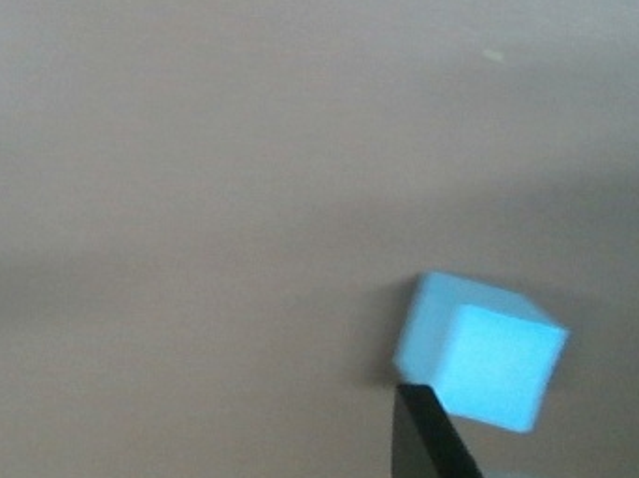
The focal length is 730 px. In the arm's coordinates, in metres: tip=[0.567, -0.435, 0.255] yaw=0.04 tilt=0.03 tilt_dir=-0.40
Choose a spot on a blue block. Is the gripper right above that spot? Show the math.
Blue block: pixel (481, 359)
Where the gripper would land: (197, 211)
Offset right in the picture ≈ 0.143 m
Offset up in the picture ≈ -0.068 m
Picture right, in the arm's axes = (cos(yaw), sin(yaw)) = (cos(0.04), sin(0.04)) = (0.999, 0.040)
Picture up, in the arm's axes = (-sin(yaw), cos(yaw)) = (-0.040, 0.999)
Move = offset right × picture right + offset up × picture up = 0.143 × (0.999, 0.040) + (-0.068) × (-0.040, 0.999) = (0.146, -0.062) m
New position = tip + move = (0.567, -0.435) + (0.146, -0.062) = (0.713, -0.497) m
Distance to move = √(0.146² + (-0.062)²) = 0.159 m
Lined up (within 0.02 m)? 0.159 ≥ 0.02, so no
